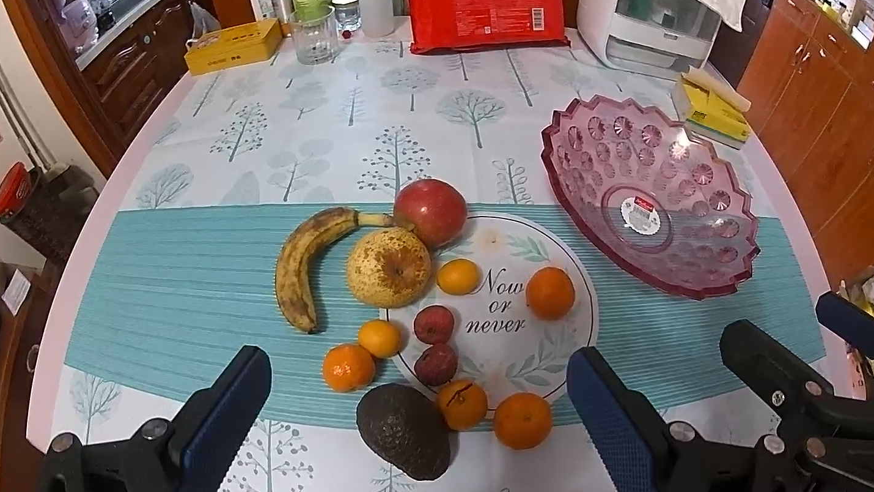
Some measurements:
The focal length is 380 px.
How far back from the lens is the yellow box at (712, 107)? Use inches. About 17.1in from the camera.
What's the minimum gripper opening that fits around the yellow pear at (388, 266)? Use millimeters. About 71mm, judging by the image.
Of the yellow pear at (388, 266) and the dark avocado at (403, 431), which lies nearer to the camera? Going with the dark avocado.
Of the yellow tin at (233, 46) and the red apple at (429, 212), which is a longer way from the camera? The yellow tin, I'd say.
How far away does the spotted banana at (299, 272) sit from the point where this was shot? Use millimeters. Its depth is about 327mm.
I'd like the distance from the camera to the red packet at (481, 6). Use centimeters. The camera is 51.3cm from the red packet at (481, 6).
